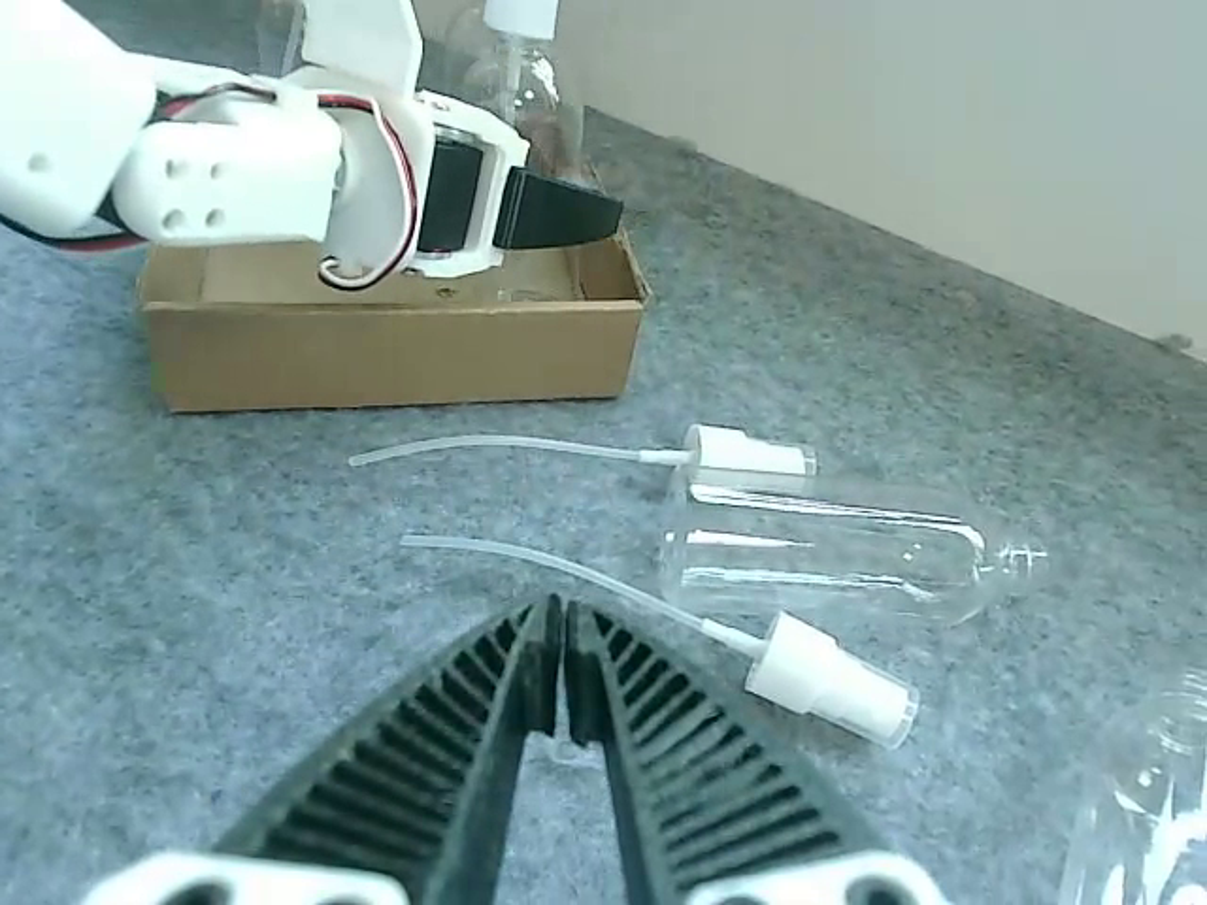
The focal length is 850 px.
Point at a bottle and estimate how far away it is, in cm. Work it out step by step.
Position in the image: (764, 545)
Endpoints: (663, 540), (1045, 558)
Size in the image = √((1045 - 663)² + (558 - 540)²) = 382 px
True size ≈ 13.0 cm
Distance from the camera = focal length · true size / size in the image = 850 · 13.0 / 382 = 28.9 cm
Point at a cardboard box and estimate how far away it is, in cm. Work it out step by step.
Position in the image: (246, 330)
Endpoints: (148, 331), (640, 316)
Size in the image = √((640 - 148)² + (331 - 316)²) = 492 px
True size ≈ 14.7 cm
Distance from the camera = focal length · true size / size in the image = 850 · 14.7 / 492 = 25.4 cm
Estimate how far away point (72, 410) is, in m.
0.265
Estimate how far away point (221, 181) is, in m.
0.186
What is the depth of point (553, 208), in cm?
26.9
